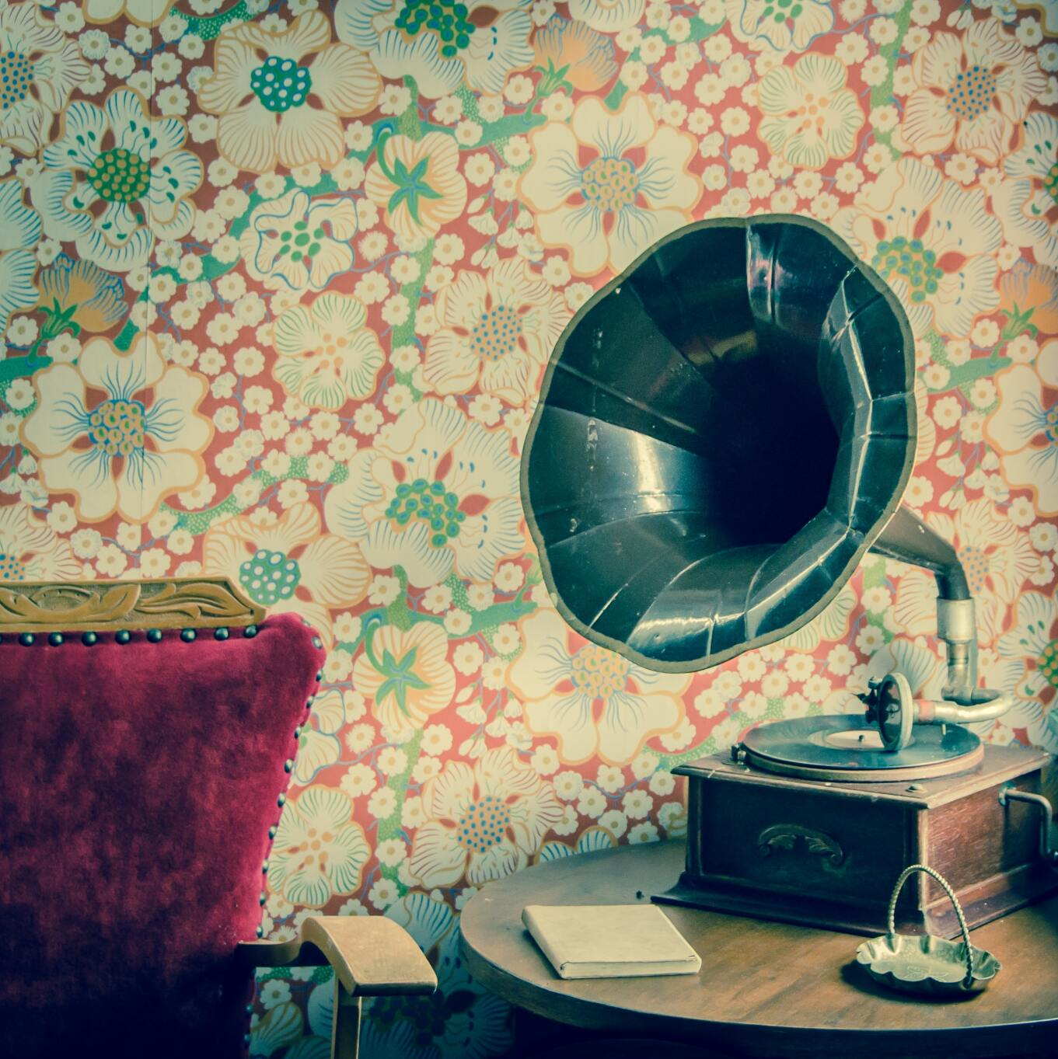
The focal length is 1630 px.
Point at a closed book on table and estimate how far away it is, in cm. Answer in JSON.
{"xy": [609, 941], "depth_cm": 157.8}
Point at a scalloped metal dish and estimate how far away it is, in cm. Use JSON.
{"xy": [926, 965], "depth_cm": 152.8}
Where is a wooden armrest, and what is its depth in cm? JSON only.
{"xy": [350, 954], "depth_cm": 149.5}
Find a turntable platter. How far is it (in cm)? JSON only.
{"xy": [857, 751], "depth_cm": 170.1}
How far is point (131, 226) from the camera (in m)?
2.036
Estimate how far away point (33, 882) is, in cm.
164.2
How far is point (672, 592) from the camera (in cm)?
180.1
